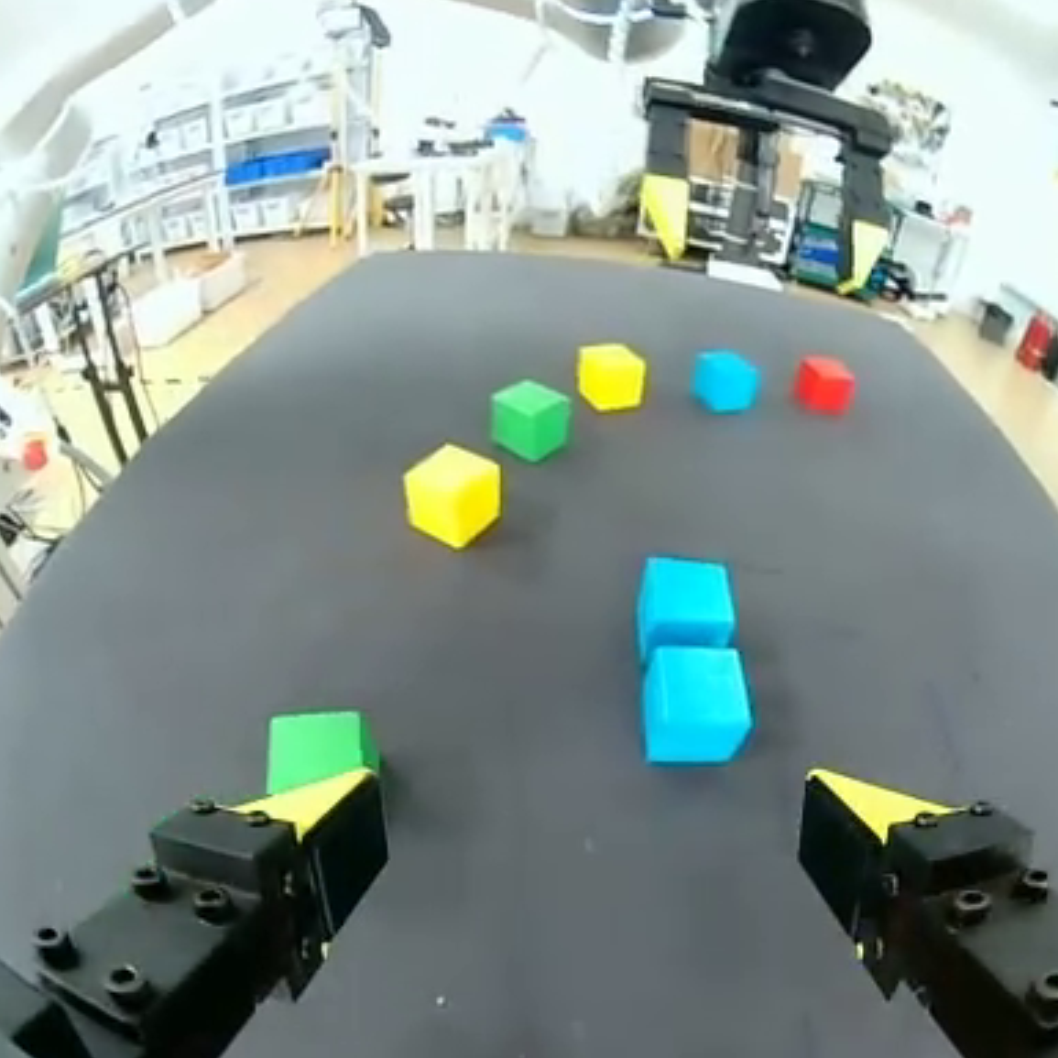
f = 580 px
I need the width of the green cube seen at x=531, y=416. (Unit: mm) 42 mm
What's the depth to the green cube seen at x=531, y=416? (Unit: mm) 289 mm
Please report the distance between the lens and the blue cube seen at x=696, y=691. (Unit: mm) 185 mm
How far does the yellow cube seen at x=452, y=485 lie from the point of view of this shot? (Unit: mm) 240 mm
